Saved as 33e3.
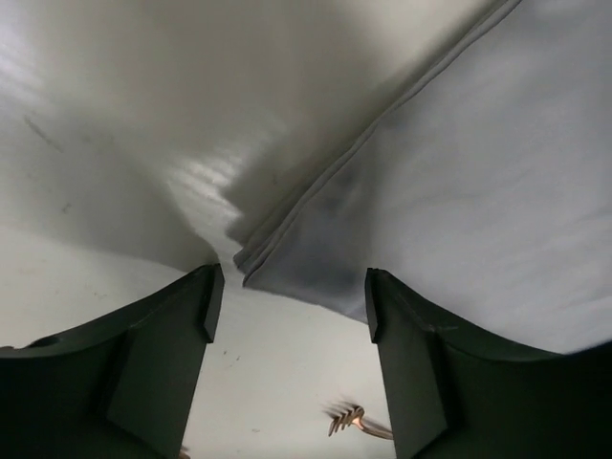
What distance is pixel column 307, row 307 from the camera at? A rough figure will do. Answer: about 19 centimeters
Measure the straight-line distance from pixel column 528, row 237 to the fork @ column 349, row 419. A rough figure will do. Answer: about 22 centimeters
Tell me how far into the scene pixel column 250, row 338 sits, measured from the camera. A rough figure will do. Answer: about 19 centimeters
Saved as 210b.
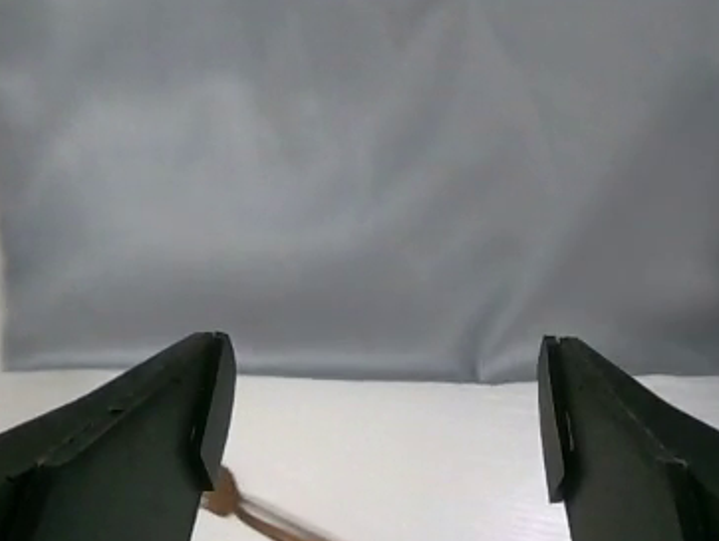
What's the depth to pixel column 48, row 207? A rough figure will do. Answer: about 46 centimeters
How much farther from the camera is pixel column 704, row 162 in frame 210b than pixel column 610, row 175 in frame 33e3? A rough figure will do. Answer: 3 centimeters
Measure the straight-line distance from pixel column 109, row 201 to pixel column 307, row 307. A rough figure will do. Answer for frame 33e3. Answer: about 11 centimeters
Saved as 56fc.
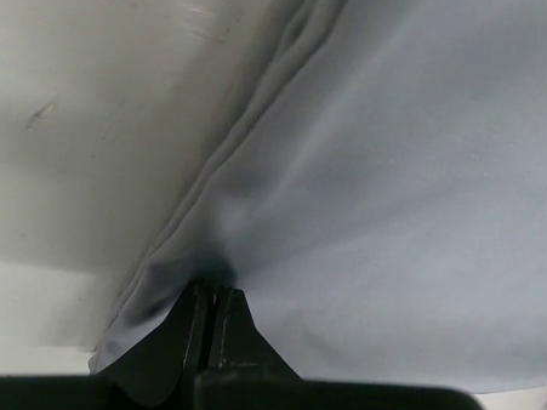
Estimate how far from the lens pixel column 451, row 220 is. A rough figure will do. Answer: about 17 centimeters
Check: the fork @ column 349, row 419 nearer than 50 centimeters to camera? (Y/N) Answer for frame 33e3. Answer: Y
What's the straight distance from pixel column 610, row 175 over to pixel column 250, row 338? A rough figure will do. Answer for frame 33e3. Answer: about 20 centimeters
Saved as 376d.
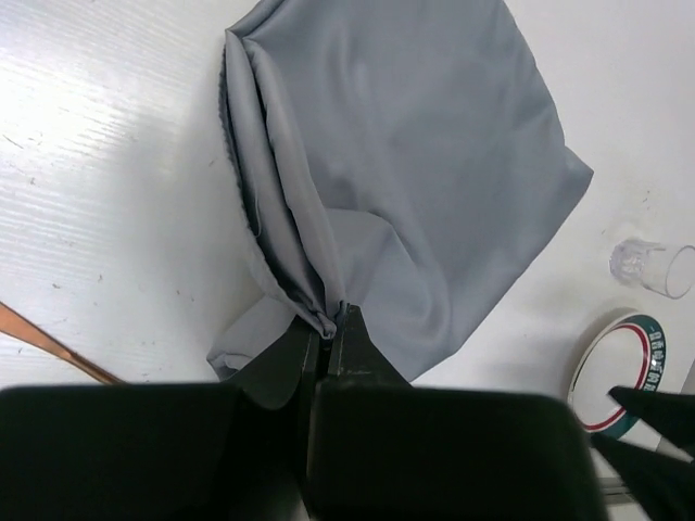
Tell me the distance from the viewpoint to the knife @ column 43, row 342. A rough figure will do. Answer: about 28 centimeters
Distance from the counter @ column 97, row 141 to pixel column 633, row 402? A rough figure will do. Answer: about 46 centimeters
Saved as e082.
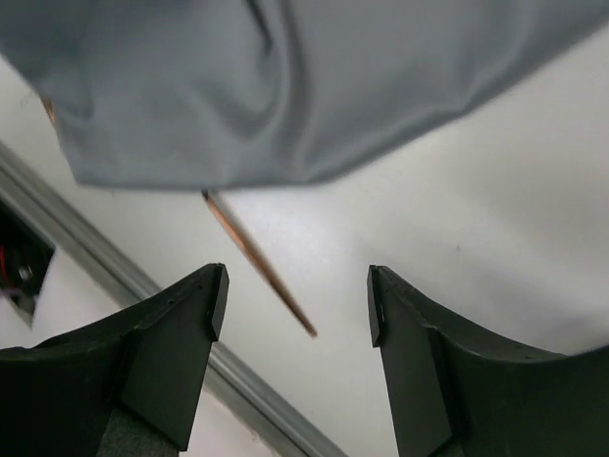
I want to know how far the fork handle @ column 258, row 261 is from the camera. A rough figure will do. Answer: about 31 centimeters
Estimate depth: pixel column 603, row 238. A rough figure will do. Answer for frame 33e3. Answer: about 23 centimeters
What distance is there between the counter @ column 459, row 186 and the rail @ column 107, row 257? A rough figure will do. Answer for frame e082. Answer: about 33 centimeters
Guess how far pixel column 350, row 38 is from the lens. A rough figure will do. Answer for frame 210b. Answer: about 31 centimeters
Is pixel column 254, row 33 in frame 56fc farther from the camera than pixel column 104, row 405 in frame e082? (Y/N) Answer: Y
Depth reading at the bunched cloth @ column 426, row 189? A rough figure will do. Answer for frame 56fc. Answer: about 15 centimeters
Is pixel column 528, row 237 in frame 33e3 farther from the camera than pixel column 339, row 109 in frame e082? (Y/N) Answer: N
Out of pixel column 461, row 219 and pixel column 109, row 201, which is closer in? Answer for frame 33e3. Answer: pixel column 109, row 201
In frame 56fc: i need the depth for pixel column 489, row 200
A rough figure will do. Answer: about 17 centimeters
